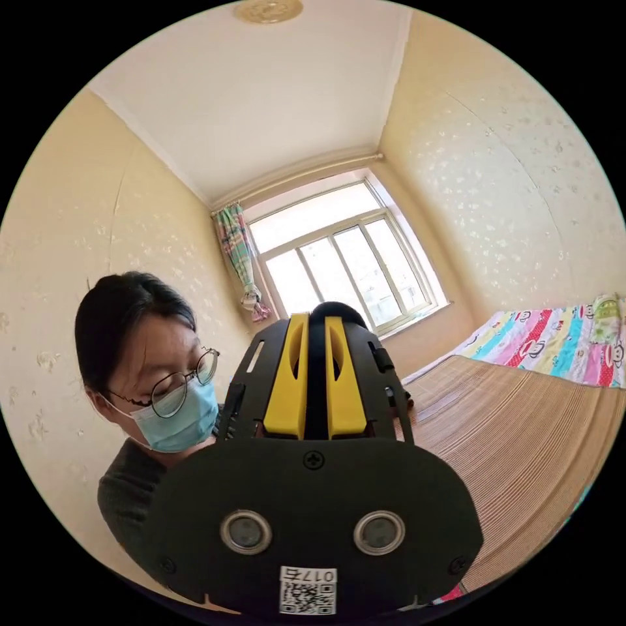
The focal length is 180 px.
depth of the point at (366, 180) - 5.8ft
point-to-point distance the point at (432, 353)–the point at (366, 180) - 6.8ft
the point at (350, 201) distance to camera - 6.0ft
